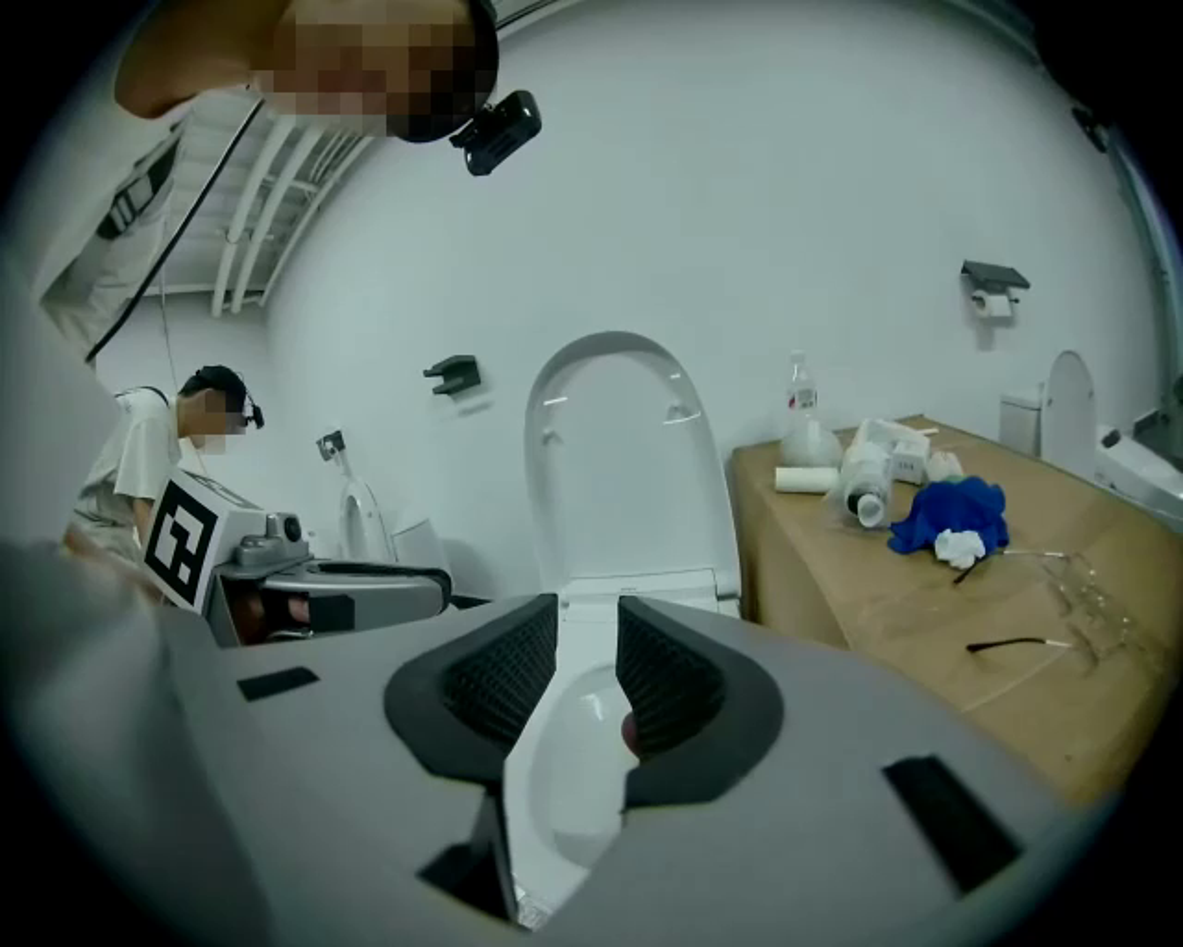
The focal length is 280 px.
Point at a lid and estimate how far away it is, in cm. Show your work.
Pixel: (625, 485)
Opposite edges: (607, 334), (639, 574)
Apparent size = sqrt((639 - 607)^2 + (574 - 334)^2) = 242 px
Actual size ≈ 47.8 cm
Distance from the camera = focal length * actual size / apparent size = 280 * 47.8 / 242 = 55.3 cm
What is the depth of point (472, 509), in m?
1.05
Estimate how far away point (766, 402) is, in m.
0.63
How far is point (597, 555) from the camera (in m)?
0.57
